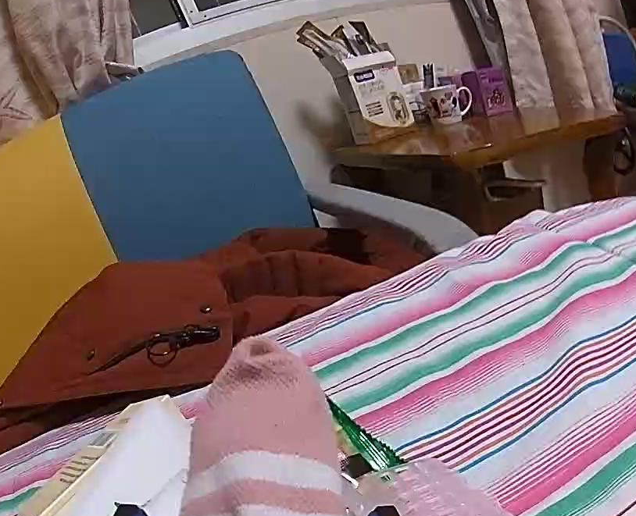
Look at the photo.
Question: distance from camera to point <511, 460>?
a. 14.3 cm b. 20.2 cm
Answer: b

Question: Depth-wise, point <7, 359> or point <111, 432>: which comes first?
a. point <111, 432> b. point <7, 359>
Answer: a

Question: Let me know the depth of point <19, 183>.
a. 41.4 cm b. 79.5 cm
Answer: b

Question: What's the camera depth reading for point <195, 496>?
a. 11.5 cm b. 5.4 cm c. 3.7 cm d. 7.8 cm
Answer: a

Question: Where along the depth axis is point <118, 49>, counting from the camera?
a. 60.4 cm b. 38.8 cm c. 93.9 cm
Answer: c

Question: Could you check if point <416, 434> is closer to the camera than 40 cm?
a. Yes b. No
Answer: a

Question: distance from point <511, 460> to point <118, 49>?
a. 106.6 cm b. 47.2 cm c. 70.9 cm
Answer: a

